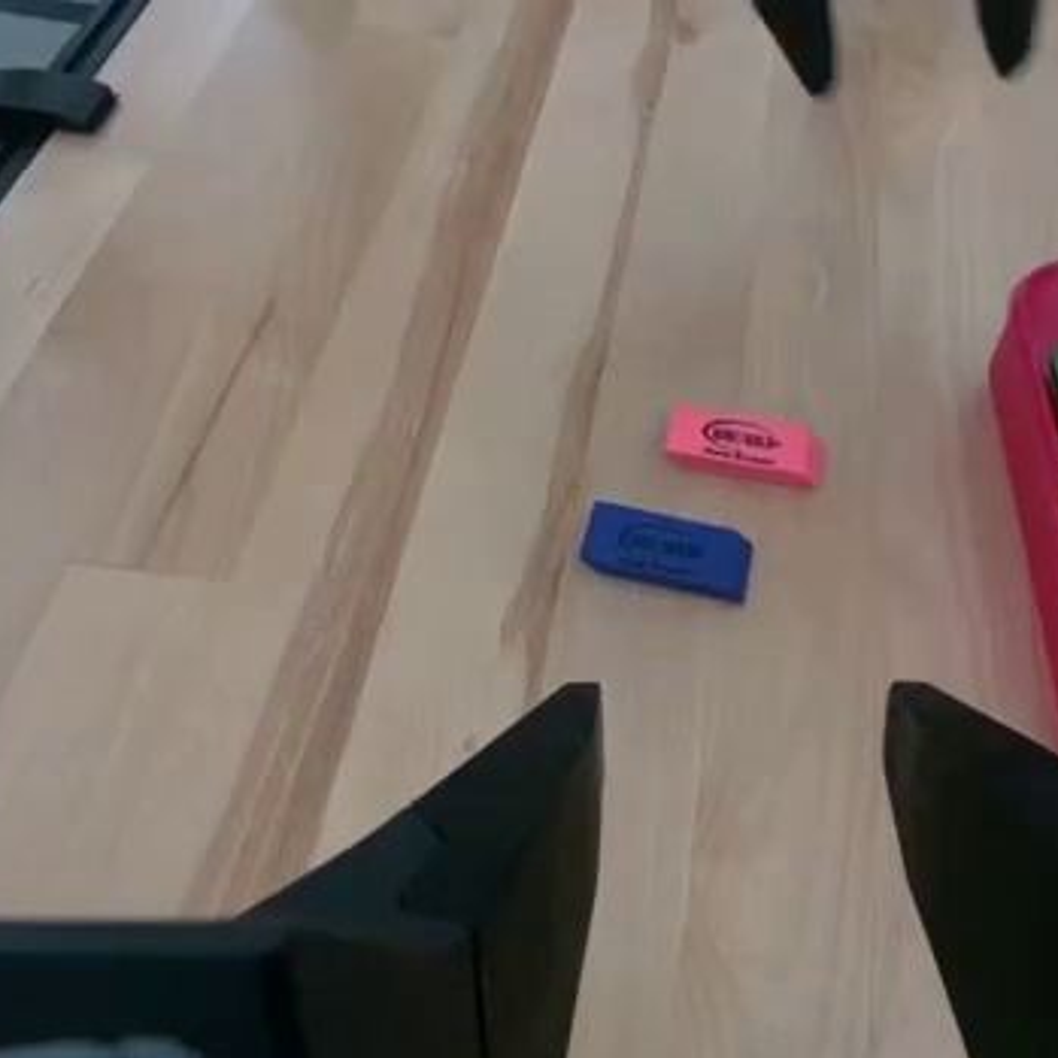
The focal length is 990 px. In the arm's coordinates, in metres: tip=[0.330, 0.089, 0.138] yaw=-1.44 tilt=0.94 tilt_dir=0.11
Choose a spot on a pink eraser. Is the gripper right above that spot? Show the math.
Pink eraser: pixel (741, 444)
Going straight down, the gripper lands at: (675, 976)
Gap right in the picture ≈ 0.021 m
Gap up in the picture ≈ 0.158 m
Picture right, in the arm's axes = (cos(yaw), sin(yaw)) = (cos(-1.44), sin(-1.44)) = (0.130, -0.991)
Picture up, in the arm's axes = (-sin(yaw), cos(yaw)) = (0.991, 0.130)
Move = gap right · picture right + gap up · picture up = 0.021 · (0.130, -0.991) + 0.158 · (0.991, 0.130) = (0.159, 0.000) m
Goal = tip + move = (0.330, 0.089) + (0.159, 0.000) = (0.489, 0.089) m
Distance to move = √(0.159² + 0.000²) = 0.159 m
Lined up (within 0.02 m)? 0.159 ≥ 0.02, so no
